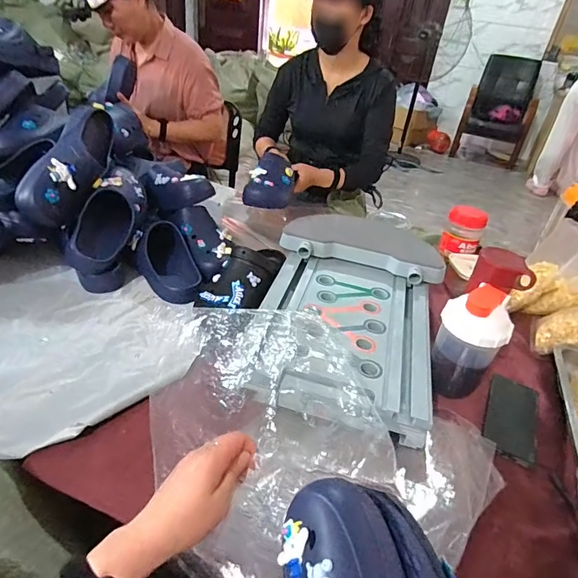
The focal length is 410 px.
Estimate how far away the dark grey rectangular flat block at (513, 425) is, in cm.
66.8
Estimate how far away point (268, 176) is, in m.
1.058
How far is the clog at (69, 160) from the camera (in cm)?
83.9
